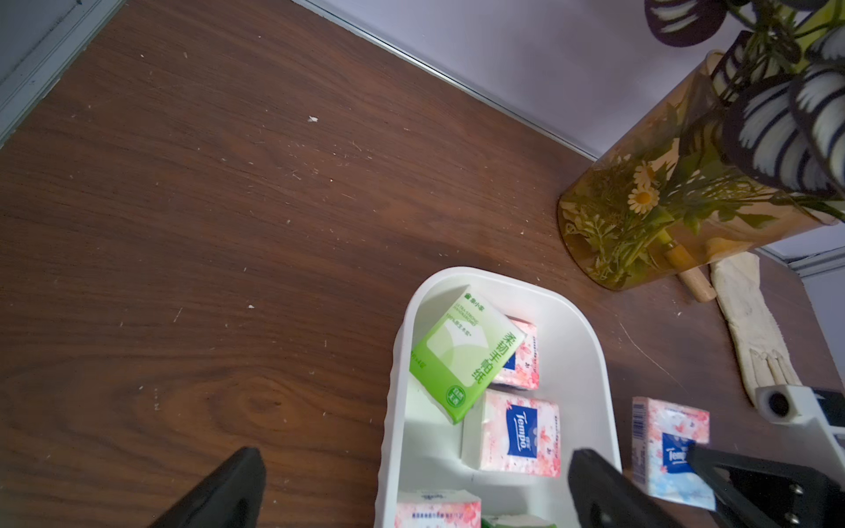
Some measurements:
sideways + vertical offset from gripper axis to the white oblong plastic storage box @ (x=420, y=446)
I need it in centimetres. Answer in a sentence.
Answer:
The alignment correction needed for the white oblong plastic storage box @ (x=420, y=446) in the gripper's frame is 0.1 cm to the left and 11.0 cm down.
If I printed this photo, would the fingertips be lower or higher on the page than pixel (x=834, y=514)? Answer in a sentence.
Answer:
In the photo, the fingertips appear higher than pixel (x=834, y=514).
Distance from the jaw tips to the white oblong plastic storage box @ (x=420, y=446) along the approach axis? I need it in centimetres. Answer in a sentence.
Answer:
The along-axis distance from the fingertips to the white oblong plastic storage box @ (x=420, y=446) works out to 8.4 cm.
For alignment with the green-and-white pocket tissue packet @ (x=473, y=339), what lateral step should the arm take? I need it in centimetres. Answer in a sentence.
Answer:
The lateral move that lines the hand up with the green-and-white pocket tissue packet @ (x=473, y=339) is 3.5 cm to the right.
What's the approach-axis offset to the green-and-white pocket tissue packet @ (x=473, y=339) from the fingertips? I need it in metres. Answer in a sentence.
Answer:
Along the gripper's pointing direction, the green-and-white pocket tissue packet @ (x=473, y=339) lies ahead of the fingertips by 0.102 m.
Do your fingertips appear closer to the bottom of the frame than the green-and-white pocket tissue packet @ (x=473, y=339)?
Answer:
Yes.
